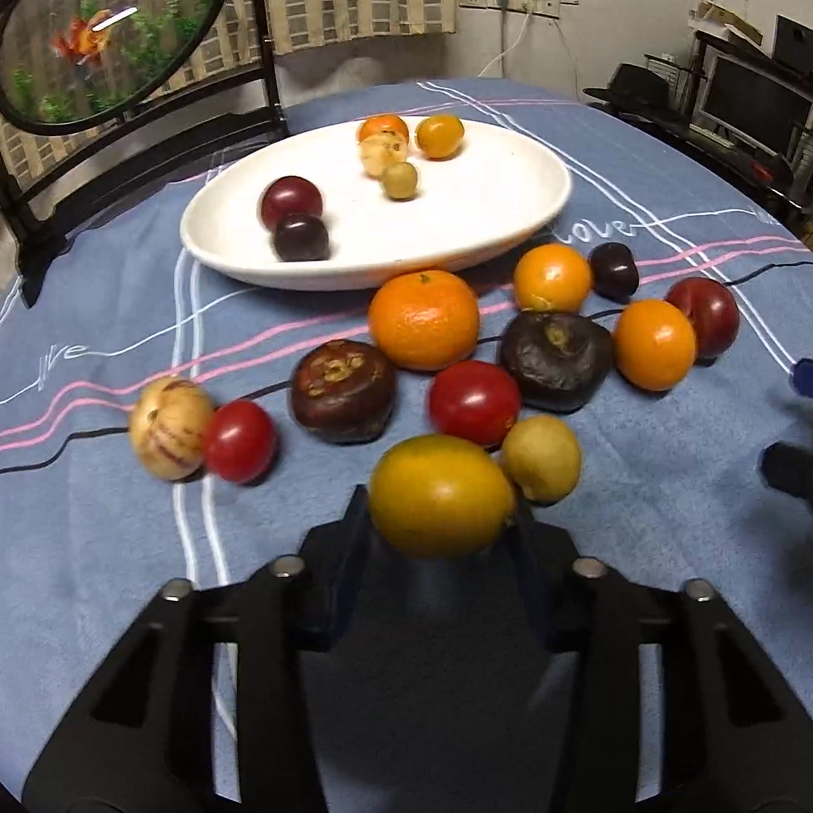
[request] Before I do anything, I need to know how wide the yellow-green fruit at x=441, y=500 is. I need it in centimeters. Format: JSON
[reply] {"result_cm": 4.0}
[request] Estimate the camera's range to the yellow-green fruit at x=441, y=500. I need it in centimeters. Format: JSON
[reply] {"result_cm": 9.5}
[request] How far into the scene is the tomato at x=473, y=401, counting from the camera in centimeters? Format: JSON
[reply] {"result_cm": 12.2}
